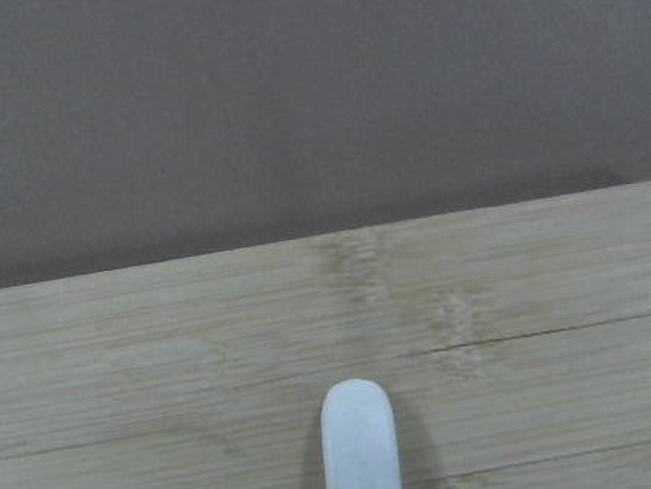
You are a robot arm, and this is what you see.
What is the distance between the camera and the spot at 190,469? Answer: Approximately 179 mm
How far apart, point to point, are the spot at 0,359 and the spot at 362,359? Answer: Approximately 91 mm
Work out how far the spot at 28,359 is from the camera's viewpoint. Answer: Approximately 183 mm
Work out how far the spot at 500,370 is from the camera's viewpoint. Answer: Approximately 179 mm
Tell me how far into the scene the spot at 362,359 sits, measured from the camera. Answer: Approximately 181 mm
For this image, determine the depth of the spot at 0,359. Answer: Approximately 183 mm
